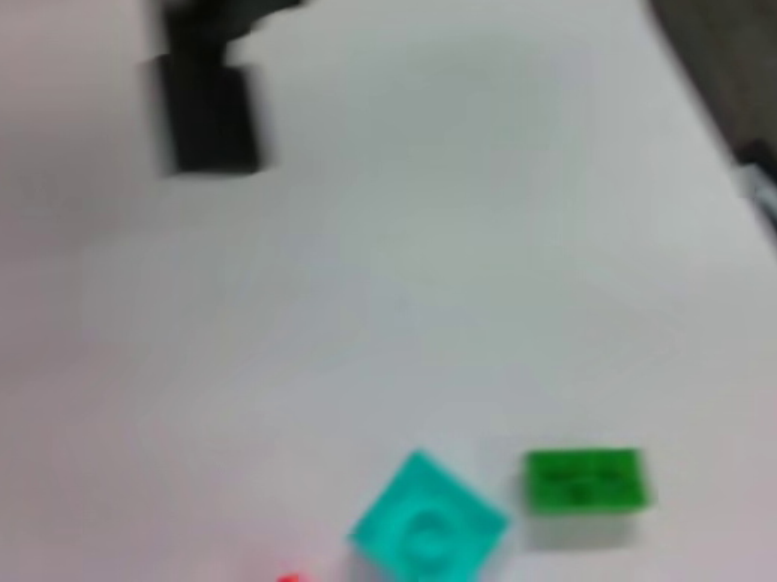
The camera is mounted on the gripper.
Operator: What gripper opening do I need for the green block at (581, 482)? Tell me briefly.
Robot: Around 1.7 cm across.
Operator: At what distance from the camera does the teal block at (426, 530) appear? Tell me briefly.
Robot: Roughly 24.6 cm.
